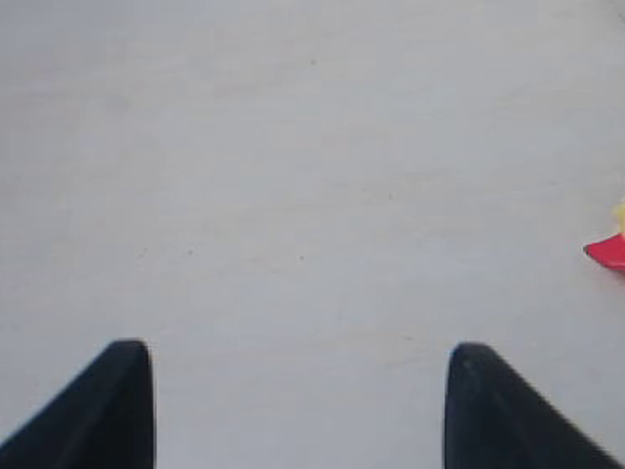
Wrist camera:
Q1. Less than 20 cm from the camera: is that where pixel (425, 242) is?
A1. No

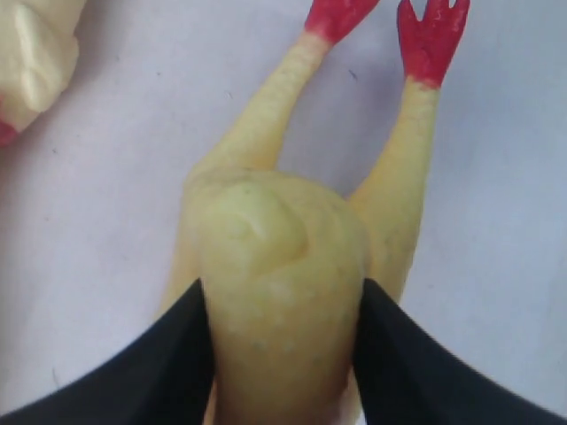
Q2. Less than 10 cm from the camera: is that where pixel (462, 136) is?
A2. No

